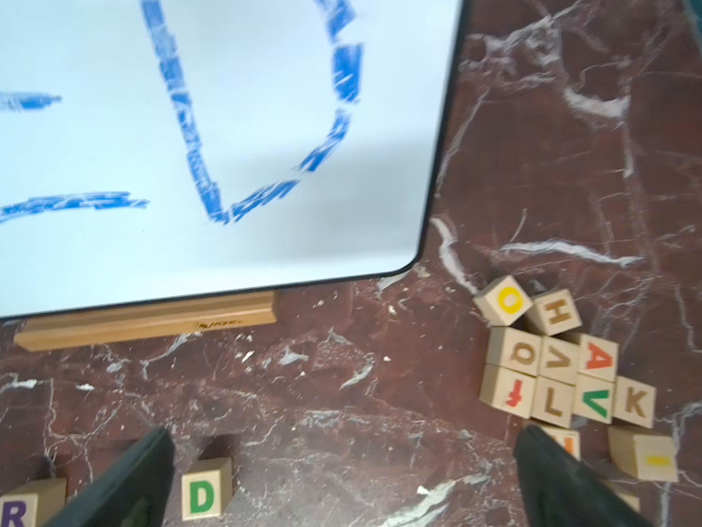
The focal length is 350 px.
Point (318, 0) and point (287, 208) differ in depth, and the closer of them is point (318, 0).
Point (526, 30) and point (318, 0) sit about 13.8 in from each other.
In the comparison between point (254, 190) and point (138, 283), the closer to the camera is point (254, 190).
